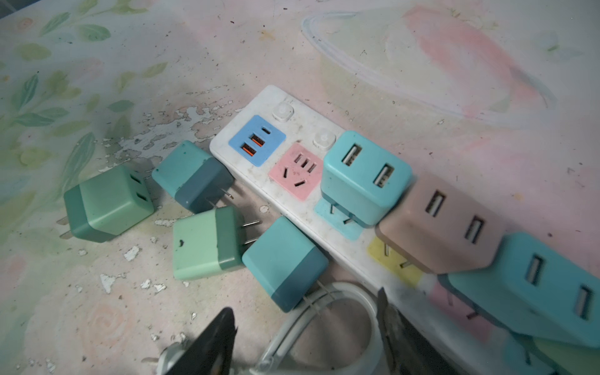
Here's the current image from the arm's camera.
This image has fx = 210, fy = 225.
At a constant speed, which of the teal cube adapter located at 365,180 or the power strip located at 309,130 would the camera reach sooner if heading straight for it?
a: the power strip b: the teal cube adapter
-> b
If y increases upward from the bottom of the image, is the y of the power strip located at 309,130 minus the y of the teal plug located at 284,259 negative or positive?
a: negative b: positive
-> b
